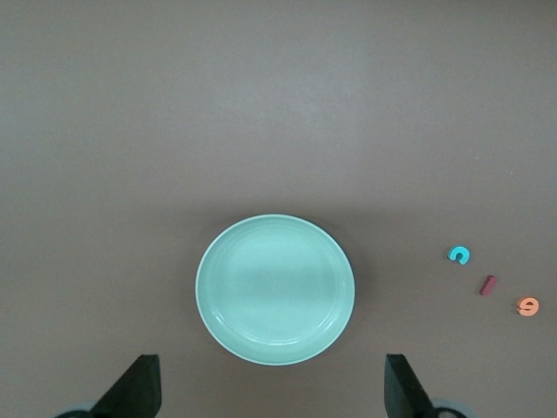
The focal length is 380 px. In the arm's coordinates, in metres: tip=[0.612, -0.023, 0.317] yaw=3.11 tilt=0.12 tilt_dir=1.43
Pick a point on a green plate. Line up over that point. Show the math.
Green plate: at (275, 289)
Going straight down, the gripper lands at: (292, 220)
Error right in the image ≈ -0.024 m
Error up in the image ≈ -0.095 m
Image right, in the arm's axes = (cos(yaw), sin(yaw)) = (cos(3.11), sin(3.11)) = (-1.000, 0.032)
Image up, in the arm's axes = (-sin(yaw), cos(yaw)) = (-0.032, -1.000)
Move = error right × image right + error up × image up = -0.024 × (-1.000, 0.032) + (-0.095) × (-0.032, -1.000) = (0.027, 0.094) m
New position = tip + move = (0.612, -0.023) + (0.027, 0.094) = (0.639, 0.071) m
Distance to move = √(0.027² + 0.094²) = 0.098 m
Already lined up (within 0.02 m)? 0.098 ≥ 0.02, so no
